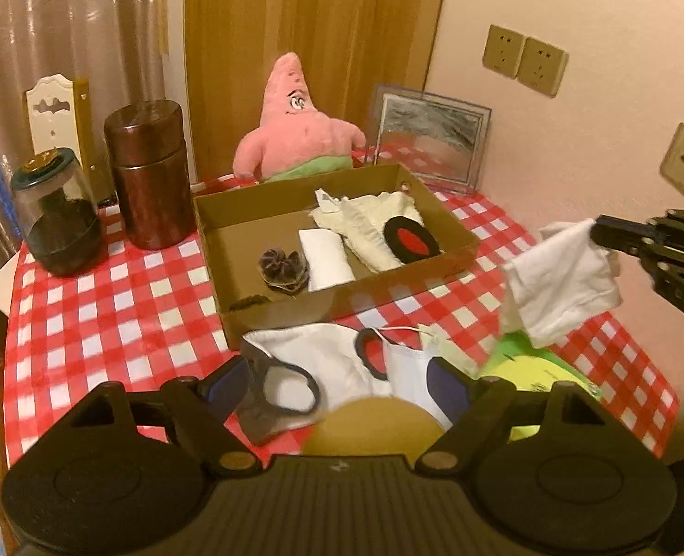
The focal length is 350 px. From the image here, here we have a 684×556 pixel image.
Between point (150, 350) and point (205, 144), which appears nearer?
point (150, 350)

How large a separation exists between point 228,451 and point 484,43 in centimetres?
71.2

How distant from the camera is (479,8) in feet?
1.535

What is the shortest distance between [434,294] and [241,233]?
11.08 inches

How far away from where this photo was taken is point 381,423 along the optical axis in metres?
0.190

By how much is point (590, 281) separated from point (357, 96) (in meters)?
0.563

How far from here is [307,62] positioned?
51.7 cm

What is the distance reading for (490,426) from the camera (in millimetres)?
71

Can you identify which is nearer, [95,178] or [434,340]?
[434,340]

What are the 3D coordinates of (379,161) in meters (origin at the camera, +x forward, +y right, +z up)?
(0.601, 0.069, 0.210)

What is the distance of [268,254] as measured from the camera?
0.405m

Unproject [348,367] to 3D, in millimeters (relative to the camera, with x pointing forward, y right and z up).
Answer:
(340, 7, -90)

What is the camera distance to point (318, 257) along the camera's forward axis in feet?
1.418

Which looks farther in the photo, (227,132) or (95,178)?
(95,178)

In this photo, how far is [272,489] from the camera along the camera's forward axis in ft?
0.171

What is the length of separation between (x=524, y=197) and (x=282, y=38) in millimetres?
508

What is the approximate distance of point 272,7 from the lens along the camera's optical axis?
41.3cm
